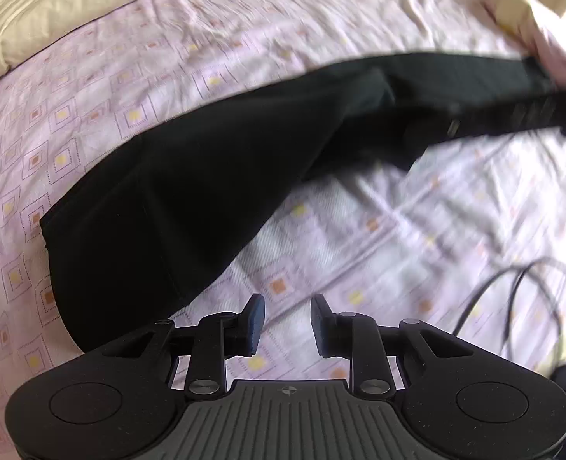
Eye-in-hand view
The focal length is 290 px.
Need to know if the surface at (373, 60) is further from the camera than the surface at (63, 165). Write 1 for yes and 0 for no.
1

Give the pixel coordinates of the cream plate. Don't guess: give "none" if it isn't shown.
none

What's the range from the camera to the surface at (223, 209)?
184 mm.

